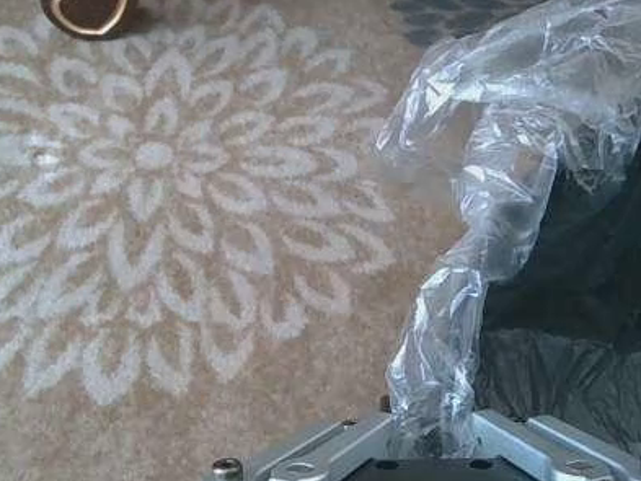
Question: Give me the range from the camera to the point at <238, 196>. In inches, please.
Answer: 22.1 in

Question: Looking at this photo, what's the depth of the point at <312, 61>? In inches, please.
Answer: 25.7 in

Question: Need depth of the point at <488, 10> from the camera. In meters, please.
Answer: 0.711 m

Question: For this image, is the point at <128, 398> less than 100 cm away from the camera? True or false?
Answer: true

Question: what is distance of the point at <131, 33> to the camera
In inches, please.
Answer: 25.9 in

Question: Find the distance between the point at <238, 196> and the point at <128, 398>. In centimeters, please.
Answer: 19.0 cm

